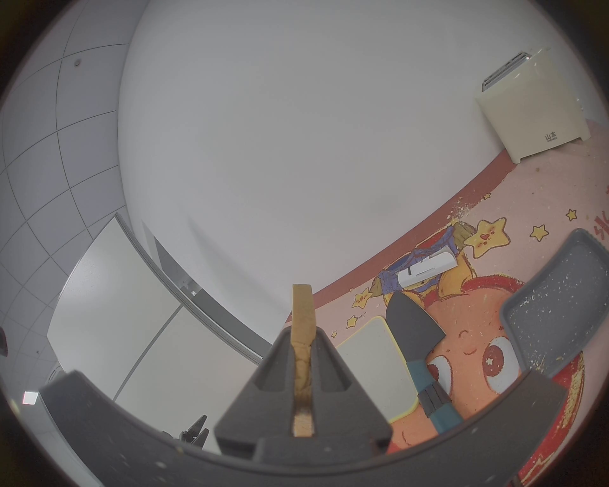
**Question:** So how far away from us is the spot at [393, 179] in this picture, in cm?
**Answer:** Approx. 37.7cm

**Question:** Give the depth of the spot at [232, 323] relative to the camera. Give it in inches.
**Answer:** Approx. 93.1in

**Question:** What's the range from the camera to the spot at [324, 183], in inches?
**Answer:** Approx. 18.0in

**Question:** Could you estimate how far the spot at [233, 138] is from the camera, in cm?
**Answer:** Approx. 48.3cm

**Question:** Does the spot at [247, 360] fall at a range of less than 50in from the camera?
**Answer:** Yes

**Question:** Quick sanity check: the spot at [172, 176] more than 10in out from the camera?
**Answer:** Yes

